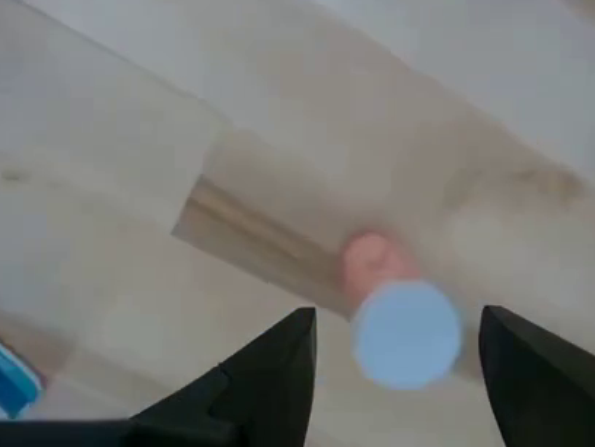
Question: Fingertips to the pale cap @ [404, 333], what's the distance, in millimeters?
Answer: The gap is 10mm.

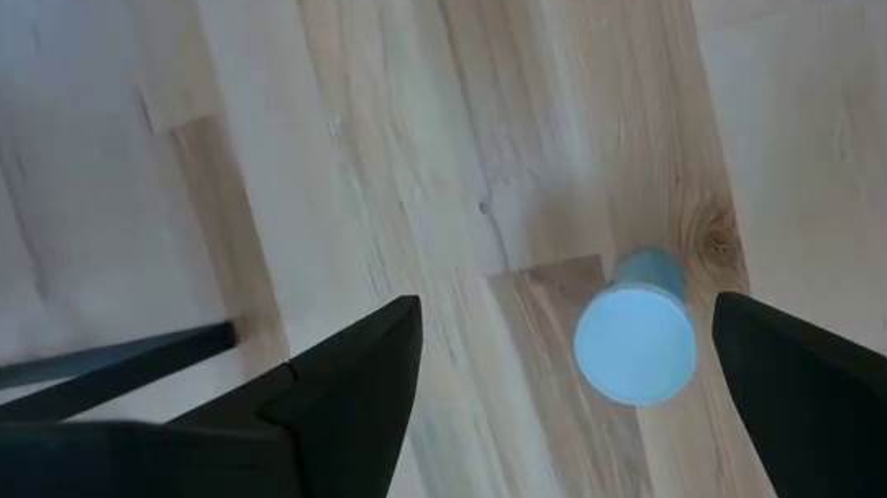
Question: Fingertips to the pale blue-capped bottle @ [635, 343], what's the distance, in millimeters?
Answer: The gap is 16mm.

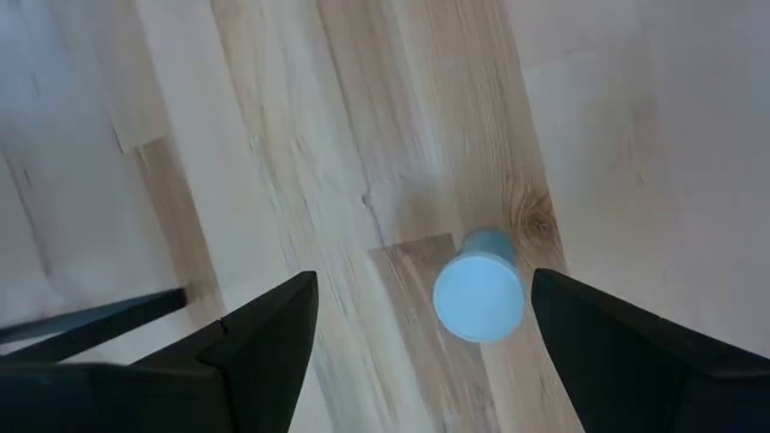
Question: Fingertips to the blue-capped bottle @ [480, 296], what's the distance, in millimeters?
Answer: The gap is 17mm.

